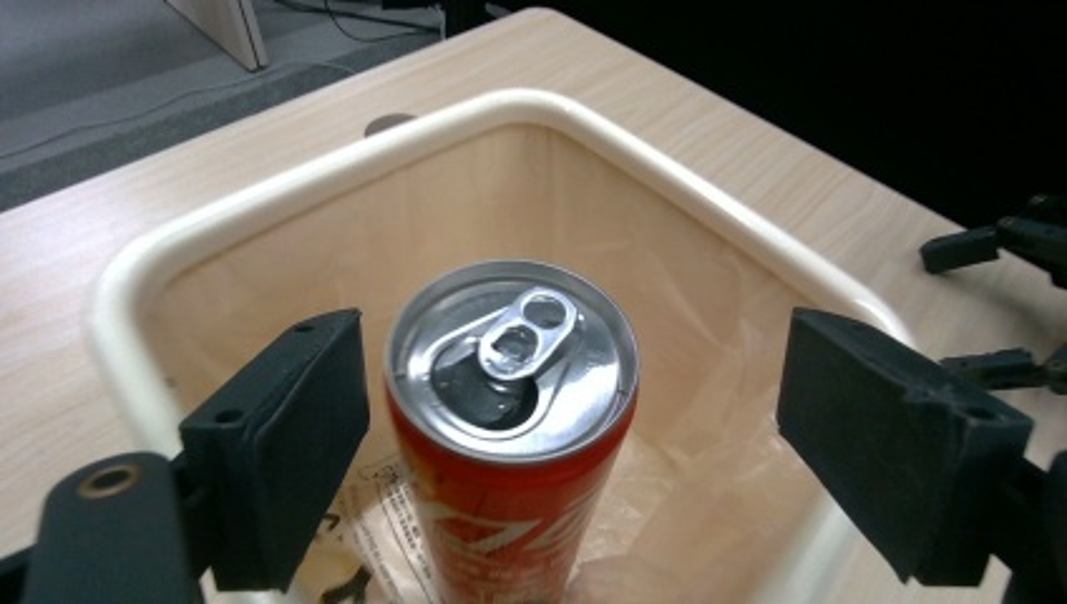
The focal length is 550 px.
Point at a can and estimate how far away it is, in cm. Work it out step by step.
Location: (512, 343)
Edges: (396, 431), (625, 431)
Size in the image = 625 − 396 = 229 px
Physical size ≈ 4.7 cm
Depth = focal length × physical size / size in the image = 550 × 4.7 / 229 = 11.3 cm
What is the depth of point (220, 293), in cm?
15.1
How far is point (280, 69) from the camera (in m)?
1.549
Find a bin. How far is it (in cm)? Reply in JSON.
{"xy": [509, 177], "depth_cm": 20.9}
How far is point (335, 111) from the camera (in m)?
0.415
